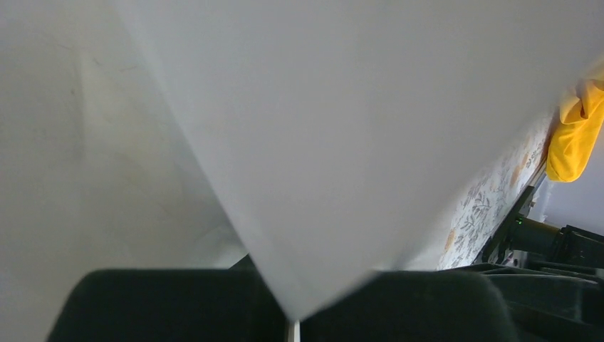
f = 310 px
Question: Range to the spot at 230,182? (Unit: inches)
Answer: 5.5 in

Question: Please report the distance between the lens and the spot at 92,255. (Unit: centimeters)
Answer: 10.5 cm

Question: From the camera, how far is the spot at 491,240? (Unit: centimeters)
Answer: 48.0 cm

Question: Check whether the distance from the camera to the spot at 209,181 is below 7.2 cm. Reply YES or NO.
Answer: NO

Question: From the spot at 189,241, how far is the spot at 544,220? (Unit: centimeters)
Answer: 91.4 cm

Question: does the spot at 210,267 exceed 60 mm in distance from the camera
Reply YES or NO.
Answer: YES

